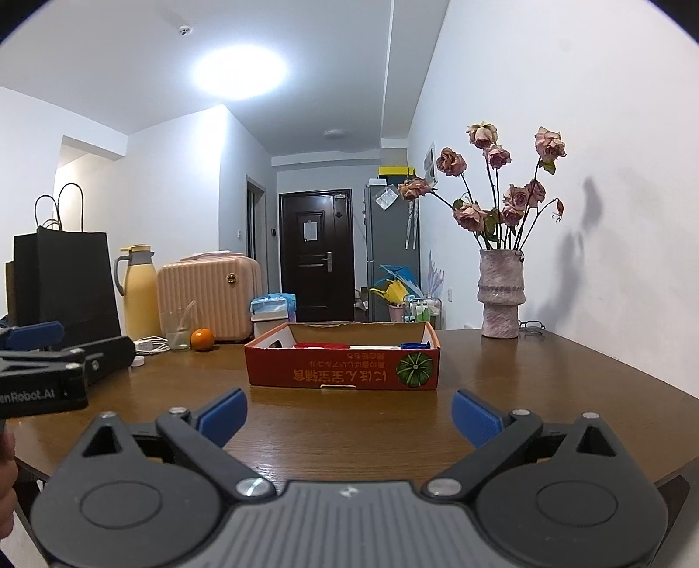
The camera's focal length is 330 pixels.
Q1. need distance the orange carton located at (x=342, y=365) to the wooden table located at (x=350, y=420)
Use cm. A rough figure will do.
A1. Just about 11 centimeters.

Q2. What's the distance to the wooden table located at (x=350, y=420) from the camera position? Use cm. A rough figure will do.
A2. Estimated at 42 centimeters.

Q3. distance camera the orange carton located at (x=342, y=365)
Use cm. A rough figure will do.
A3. Roughly 51 centimeters from the viewpoint.

